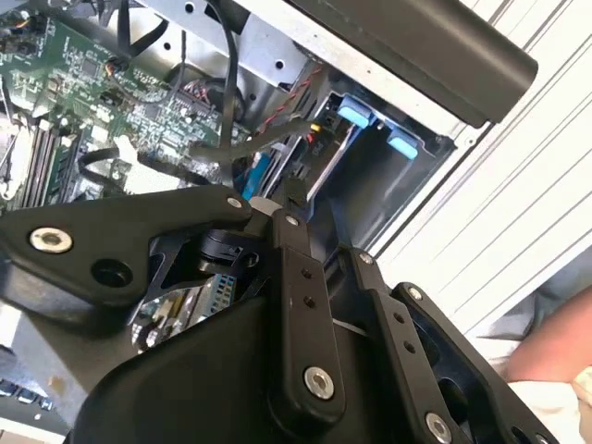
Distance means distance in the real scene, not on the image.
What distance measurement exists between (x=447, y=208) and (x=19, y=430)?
1.515 ft

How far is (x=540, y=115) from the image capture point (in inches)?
13.15

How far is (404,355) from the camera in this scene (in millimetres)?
80

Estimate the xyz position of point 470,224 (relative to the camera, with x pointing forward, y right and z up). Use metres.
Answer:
(0.395, 0.190, -0.003)

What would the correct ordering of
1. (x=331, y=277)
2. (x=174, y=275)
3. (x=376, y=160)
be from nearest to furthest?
(x=174, y=275)
(x=331, y=277)
(x=376, y=160)

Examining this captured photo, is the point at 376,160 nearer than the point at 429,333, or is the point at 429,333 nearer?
the point at 429,333

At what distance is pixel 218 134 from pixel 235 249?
246 mm

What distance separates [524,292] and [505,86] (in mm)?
369

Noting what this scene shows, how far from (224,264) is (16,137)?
34.2 cm

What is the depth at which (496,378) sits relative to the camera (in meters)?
0.091

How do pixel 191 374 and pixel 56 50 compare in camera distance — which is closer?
pixel 191 374

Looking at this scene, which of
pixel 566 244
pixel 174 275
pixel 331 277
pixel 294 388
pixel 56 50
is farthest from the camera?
pixel 566 244

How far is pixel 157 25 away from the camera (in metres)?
0.269

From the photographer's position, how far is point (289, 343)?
69 mm

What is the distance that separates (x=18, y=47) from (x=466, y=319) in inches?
21.65

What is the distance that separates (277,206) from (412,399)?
0.077 metres

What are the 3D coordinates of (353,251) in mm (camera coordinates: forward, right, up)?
(123, 20, -10)

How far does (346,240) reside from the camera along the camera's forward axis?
0.131 metres

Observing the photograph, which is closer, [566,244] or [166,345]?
[166,345]

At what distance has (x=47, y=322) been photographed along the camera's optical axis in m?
0.063

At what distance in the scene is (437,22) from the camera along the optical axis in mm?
152

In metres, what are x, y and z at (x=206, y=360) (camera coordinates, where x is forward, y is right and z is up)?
(0.066, -0.016, -0.025)

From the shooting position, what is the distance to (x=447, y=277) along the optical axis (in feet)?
1.426
